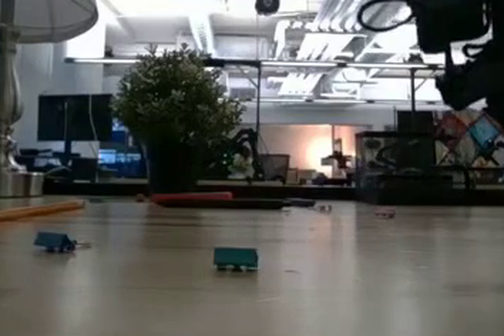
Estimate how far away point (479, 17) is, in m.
0.50
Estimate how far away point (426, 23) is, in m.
0.52
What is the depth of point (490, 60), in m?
0.48
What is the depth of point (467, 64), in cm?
49.2
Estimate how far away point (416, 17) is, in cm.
52.4
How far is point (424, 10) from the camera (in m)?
0.52
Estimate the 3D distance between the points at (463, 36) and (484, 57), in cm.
3.8
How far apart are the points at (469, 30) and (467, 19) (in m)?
0.01
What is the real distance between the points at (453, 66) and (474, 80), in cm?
7.0
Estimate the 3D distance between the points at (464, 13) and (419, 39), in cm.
5.3
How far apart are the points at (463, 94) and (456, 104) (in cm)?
2.6
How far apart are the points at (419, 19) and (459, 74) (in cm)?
8.2
